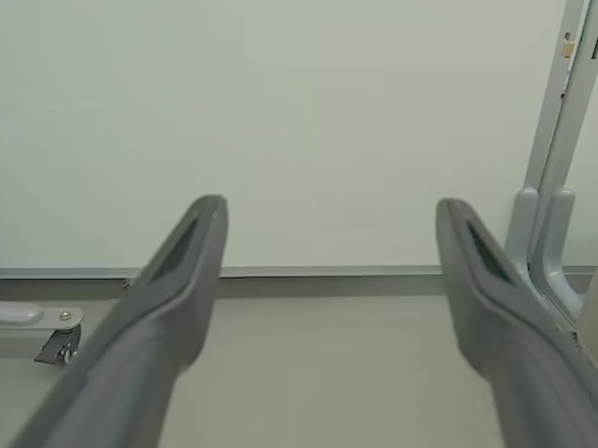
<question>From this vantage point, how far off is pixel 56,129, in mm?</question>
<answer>Approximately 777 millimetres.</answer>
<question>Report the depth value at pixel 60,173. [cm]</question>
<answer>Approximately 81.1 centimetres.</answer>
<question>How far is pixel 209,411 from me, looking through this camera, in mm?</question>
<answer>Approximately 753 millimetres.</answer>
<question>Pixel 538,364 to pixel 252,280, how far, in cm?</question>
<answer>Approximately 96.0 centimetres.</answer>
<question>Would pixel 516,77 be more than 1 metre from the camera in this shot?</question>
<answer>No.</answer>
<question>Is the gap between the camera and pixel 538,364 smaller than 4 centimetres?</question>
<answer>No.</answer>
